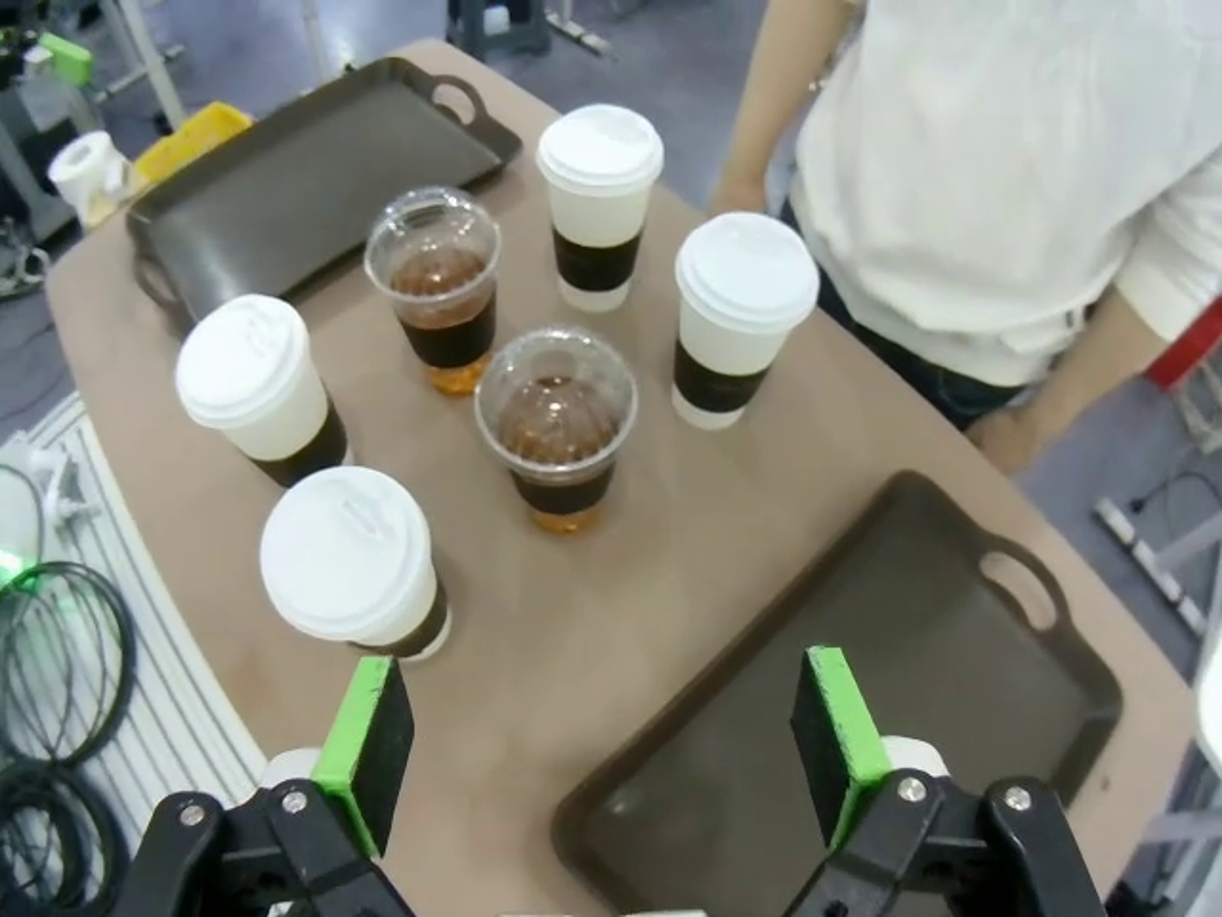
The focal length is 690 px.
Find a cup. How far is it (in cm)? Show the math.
Position in the image: (745, 268)
Edges: (680, 319), (799, 323)
Size in the image = sqrt((799 - 680)^2 + (323 - 319)^2) = 119 px
Real size: about 7.6 cm
Depth = focal length * real size / size in the image = 690 * 7.6 / 119 = 44.1 cm
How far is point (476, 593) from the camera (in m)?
0.481
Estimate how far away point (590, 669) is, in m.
0.464
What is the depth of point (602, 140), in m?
0.342
